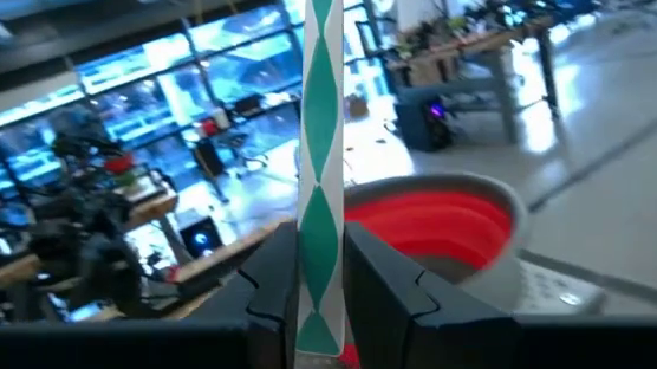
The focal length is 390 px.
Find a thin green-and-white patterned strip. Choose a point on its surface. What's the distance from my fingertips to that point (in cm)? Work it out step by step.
Where the fingertips would meet: at (329, 243), depth: about 10.9 cm
Thin green-and-white patterned strip: at (322, 144), depth: about 10.3 cm
Forward = object depth - fingertip depth = 10.3 - 10.9 = -0.6 cm
Right of the fingertips: about -0.3 cm
Down from the fingertips: about -2.7 cm
Distance = sqrt(forward^2 + right^2 + down^2) = sqrt((-0.6)^2 + (-0.3)^2 + (-2.7)^2) = 2.8 cm
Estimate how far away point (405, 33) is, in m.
3.875
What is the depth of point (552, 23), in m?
3.105
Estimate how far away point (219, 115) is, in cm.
438.0
